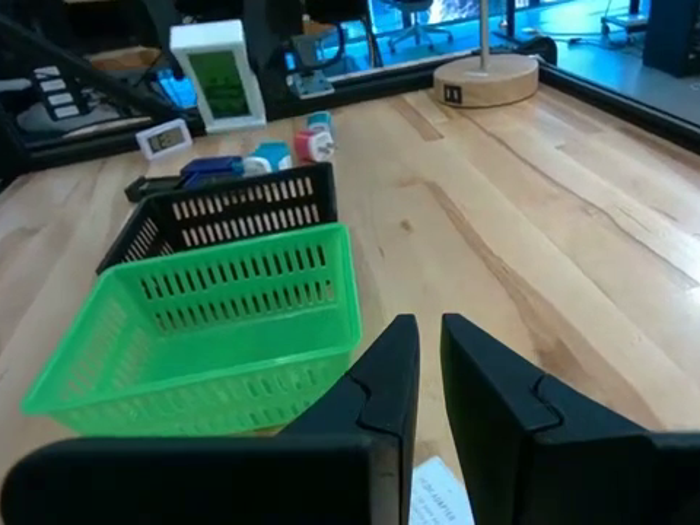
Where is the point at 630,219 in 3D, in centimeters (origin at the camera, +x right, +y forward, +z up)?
(21.3, 34.1, 3.3)

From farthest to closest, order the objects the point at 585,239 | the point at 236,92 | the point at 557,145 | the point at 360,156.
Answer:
the point at 360,156 > the point at 557,145 > the point at 585,239 > the point at 236,92

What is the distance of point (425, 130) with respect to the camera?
563 millimetres

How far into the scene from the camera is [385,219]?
1.342ft

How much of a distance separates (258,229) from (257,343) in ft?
0.428

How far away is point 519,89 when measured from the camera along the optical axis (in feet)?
1.926

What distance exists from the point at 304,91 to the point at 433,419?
578mm

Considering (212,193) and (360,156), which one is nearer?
(212,193)

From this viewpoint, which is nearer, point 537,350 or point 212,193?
point 537,350

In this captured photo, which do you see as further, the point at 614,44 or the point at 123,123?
the point at 614,44

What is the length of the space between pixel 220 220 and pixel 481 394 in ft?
1.184

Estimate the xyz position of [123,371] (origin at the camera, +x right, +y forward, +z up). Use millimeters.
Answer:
(-131, 286, -63)

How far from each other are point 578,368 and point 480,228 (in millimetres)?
153

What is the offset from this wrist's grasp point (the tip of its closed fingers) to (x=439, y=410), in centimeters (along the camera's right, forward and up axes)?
(2.6, 13.3, -5.8)

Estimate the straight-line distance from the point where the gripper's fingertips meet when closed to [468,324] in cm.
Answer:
1.2

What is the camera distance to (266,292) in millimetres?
316

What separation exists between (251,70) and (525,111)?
1.364ft

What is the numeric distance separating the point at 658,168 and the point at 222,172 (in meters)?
0.431

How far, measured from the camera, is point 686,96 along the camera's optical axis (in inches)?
106.76

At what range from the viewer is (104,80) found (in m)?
0.646

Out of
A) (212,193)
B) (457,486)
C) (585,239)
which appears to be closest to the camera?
(457,486)

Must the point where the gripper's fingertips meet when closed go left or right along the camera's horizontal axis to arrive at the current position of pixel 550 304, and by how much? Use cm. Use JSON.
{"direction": "right", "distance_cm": 10.5}

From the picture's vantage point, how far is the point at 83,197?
1.889 ft

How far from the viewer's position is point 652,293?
0.275m

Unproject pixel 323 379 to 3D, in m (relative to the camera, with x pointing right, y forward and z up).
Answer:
(-0.012, 0.219, -0.054)

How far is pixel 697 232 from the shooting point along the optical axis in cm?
31.3

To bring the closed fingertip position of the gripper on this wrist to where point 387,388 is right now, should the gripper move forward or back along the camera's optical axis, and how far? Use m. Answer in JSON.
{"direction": "back", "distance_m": 0.038}
